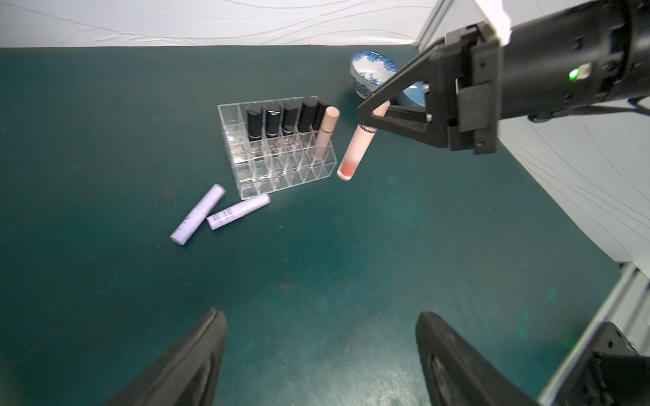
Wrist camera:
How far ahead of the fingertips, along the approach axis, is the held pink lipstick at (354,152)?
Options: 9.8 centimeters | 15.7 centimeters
15.7 centimeters

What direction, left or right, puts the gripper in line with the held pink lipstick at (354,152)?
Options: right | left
right

